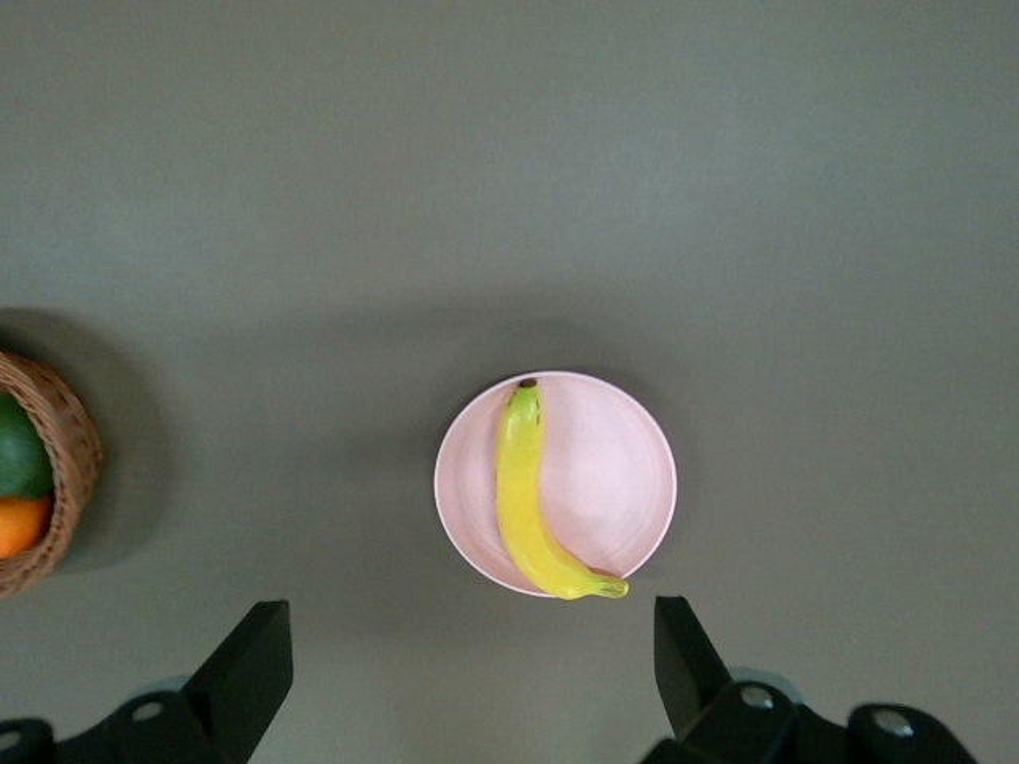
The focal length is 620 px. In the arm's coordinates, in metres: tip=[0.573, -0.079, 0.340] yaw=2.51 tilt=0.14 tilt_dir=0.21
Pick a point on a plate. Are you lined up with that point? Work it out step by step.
Plate: pixel (620, 473)
Going straight down, the gripper lands at: (537, 362)
Offset right in the image: about 0.069 m
Offset up in the image: about -0.092 m
Image right, in the arm's axes = (cos(yaw), sin(yaw)) = (cos(2.51), sin(2.51)) = (-0.807, 0.590)
Image up, in the arm's axes = (-sin(yaw), cos(yaw)) = (-0.590, -0.807)
Move = offset right * image right + offset up * image up = 0.069 * (-0.807, 0.590) + (-0.092) * (-0.590, -0.807) = (-0.001, 0.115) m
Target = tip + move = (0.573, -0.079) + (-0.001, 0.115) = (0.572, 0.036) m
Distance to move = sqrt((-0.001)^2 + 0.115^2) = 0.115 m
Lined up (within 0.02 m)? 0.115 >= 0.02, so no
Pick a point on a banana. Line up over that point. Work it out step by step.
Banana: pixel (526, 511)
Going straight down, the gripper lands at: (537, 362)
Offset right in the image: about -0.007 m
Offset up in the image: about -0.117 m
Image right, in the arm's axes = (cos(yaw), sin(yaw)) = (cos(2.51), sin(2.51)) = (-0.807, 0.590)
Image up, in the arm's axes = (-sin(yaw), cos(yaw)) = (-0.590, -0.807)
Move = offset right * image right + offset up * image up = -0.007 * (-0.807, 0.590) + (-0.117) * (-0.590, -0.807) = (0.075, 0.090) m
Target = tip + move = (0.573, -0.079) + (0.075, 0.090) = (0.648, 0.011) m
Distance to move = sqrt(0.075^2 + 0.090^2) = 0.117 m
Lined up before moving (within 0.02 m)? 0.117 >= 0.02, so no
